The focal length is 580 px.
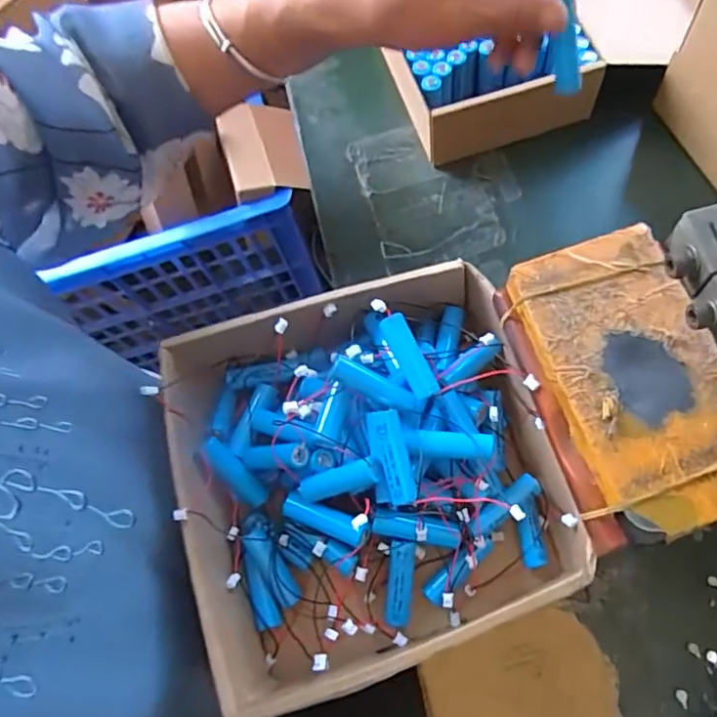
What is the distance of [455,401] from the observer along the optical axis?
1.059 ft

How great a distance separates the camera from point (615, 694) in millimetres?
296

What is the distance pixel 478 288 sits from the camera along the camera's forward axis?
1.119 feet

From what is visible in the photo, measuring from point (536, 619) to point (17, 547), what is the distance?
0.260 m

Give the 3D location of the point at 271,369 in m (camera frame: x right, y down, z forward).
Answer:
(-0.053, 0.009, 0.377)

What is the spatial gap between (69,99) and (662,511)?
0.374m

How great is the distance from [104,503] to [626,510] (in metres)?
0.248

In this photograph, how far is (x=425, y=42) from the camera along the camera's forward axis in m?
0.303

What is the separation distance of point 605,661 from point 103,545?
27.2 cm

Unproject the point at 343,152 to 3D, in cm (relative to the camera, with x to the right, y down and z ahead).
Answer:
(-0.9, -16.0, 46.8)

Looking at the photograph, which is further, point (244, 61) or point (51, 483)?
point (244, 61)

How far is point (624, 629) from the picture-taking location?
0.309 metres

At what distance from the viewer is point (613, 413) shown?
26.2cm

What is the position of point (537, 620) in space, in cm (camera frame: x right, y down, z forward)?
(10.5, 15.3, 31.7)

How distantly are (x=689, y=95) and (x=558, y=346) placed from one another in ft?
0.853

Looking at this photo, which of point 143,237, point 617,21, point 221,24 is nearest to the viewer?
point 221,24

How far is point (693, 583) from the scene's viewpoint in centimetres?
31.1

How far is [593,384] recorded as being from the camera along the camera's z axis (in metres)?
0.269

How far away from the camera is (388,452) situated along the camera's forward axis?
294mm

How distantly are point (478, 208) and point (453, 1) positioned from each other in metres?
0.159

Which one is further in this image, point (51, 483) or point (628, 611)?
point (628, 611)

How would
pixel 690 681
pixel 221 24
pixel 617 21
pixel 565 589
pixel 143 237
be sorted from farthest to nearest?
pixel 143 237 > pixel 617 21 > pixel 221 24 > pixel 690 681 > pixel 565 589

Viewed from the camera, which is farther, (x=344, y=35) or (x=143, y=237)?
(x=143, y=237)
